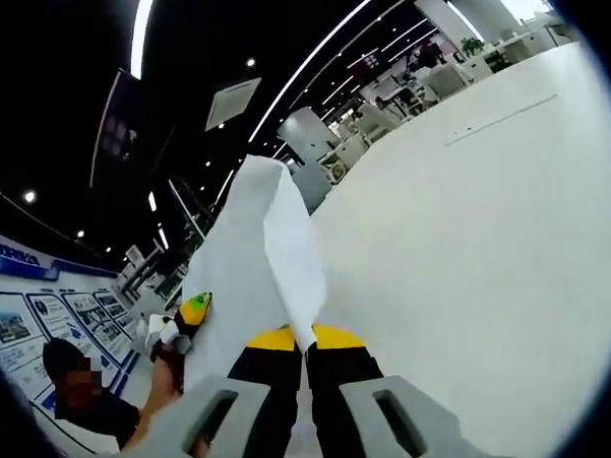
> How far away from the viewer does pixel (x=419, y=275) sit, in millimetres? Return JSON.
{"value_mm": 166}
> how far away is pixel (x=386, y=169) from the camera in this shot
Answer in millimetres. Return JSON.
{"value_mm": 491}
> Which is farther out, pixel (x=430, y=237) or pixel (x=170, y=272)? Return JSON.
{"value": "pixel (x=170, y=272)"}
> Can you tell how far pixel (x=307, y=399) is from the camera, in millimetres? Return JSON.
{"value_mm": 131}
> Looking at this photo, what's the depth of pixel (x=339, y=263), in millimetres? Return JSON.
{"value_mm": 295}
